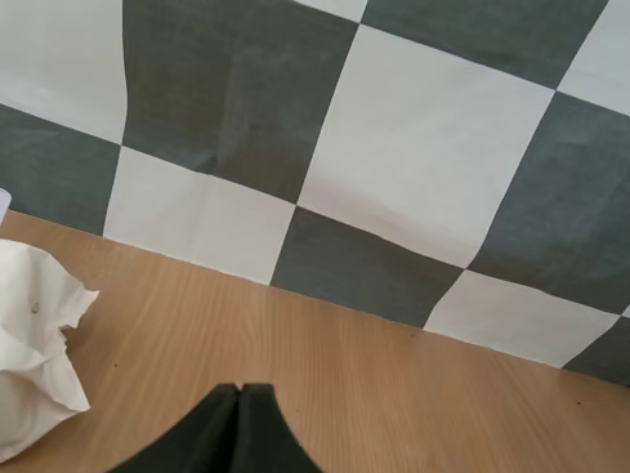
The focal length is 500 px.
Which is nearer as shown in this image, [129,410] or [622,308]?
[129,410]

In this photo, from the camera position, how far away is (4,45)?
38.4 centimetres

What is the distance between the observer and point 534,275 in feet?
1.456

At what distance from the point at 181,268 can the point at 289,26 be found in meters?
0.220

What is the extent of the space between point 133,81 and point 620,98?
0.366 metres

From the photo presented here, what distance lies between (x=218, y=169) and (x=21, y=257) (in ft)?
0.612

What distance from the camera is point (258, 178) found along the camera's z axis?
421 mm

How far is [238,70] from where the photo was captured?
364 mm

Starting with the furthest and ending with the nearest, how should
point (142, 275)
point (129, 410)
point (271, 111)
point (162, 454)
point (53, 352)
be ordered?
point (142, 275) → point (271, 111) → point (129, 410) → point (53, 352) → point (162, 454)

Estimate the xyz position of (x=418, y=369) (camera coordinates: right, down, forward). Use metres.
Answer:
(0.088, 0.114, 0.425)

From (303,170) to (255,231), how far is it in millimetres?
76

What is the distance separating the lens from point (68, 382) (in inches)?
9.25

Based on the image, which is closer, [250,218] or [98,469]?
[98,469]

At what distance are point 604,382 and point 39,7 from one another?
614mm

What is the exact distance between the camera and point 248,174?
1.379 feet

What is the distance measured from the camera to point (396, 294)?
470 mm

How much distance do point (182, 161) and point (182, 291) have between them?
10.9cm

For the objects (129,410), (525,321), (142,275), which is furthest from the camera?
(525,321)

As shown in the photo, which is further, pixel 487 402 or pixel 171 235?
pixel 171 235

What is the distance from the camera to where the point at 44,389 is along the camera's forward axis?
8.48 inches

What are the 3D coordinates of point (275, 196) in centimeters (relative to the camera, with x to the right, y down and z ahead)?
(-3.4, -3.4, 42.9)

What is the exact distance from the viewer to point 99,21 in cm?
35.9

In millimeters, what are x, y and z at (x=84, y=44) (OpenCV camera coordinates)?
(-172, -142, 372)
